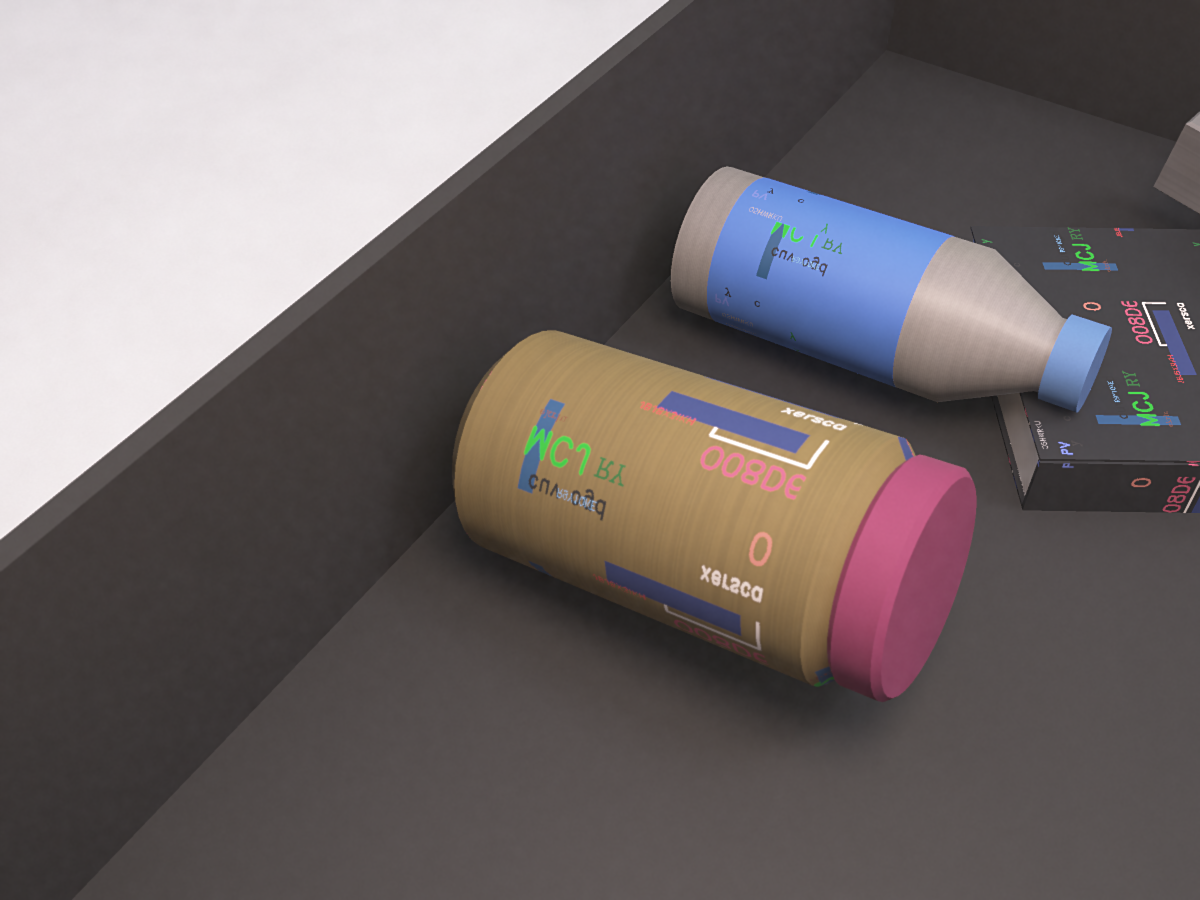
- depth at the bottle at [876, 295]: 44 centimeters.
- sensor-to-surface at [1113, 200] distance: 57 centimeters.
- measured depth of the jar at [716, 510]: 34 centimeters.
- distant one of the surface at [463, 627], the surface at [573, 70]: The surface at [573, 70].
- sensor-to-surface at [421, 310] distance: 38 centimeters.
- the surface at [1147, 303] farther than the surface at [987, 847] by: 12 centimeters.
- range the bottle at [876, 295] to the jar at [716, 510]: 13 centimeters.
